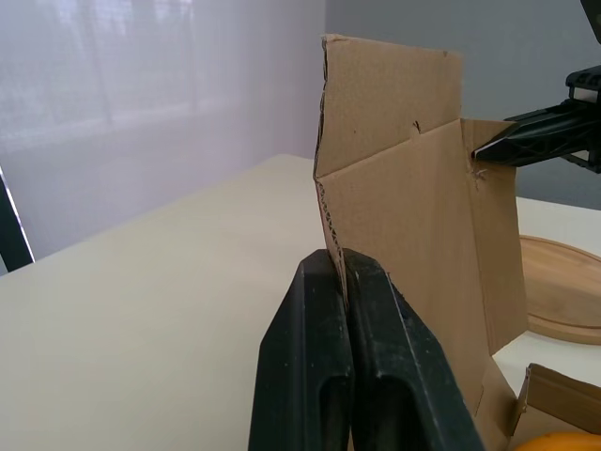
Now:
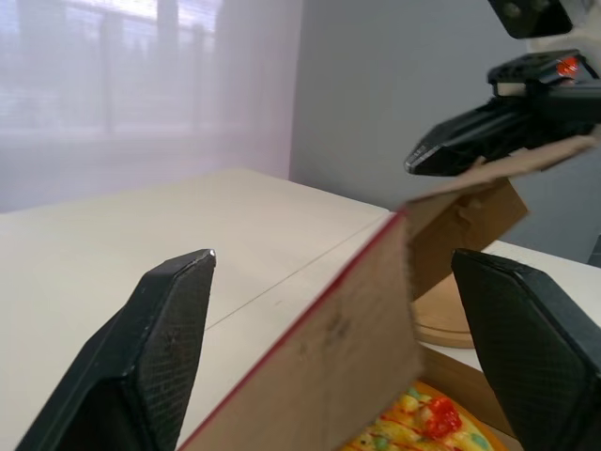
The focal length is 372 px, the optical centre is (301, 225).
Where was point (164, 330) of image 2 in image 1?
on the gripper
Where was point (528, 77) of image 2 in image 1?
moved
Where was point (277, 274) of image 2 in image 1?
hidden
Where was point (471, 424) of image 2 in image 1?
out of view
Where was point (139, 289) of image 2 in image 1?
on the gripper
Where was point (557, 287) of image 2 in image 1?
on the gripper
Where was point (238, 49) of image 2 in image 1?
[267, 32]
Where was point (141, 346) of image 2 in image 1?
on the gripper
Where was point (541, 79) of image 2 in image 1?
moved
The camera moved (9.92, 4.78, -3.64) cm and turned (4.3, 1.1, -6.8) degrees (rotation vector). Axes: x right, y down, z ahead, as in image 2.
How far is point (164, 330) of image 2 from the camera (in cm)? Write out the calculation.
Match in image 1: it moves with the camera, so can't triangulate
Depth ≈ 6.7 cm
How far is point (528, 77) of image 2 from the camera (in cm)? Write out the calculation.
Match in image 1: it moved, so can't triangulate
Depth ≈ 17.6 cm
